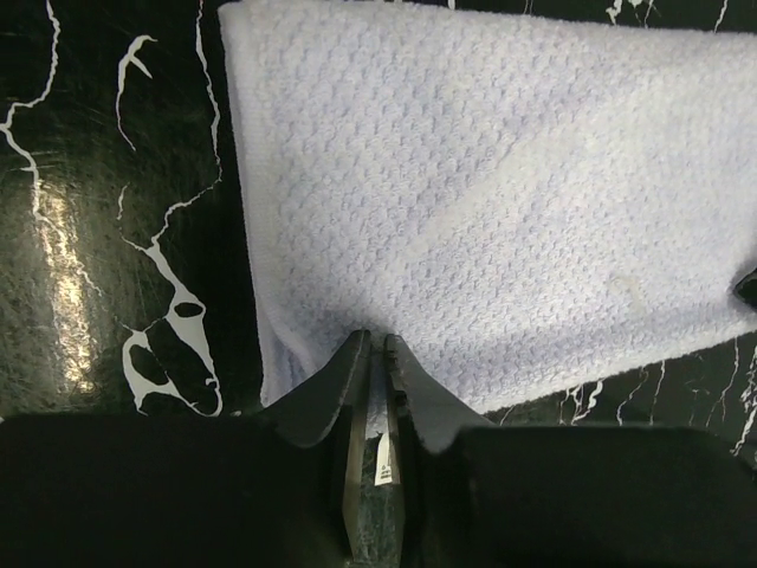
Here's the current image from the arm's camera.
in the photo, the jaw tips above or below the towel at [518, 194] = below
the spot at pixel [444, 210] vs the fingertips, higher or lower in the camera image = higher
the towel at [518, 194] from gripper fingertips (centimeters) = 7
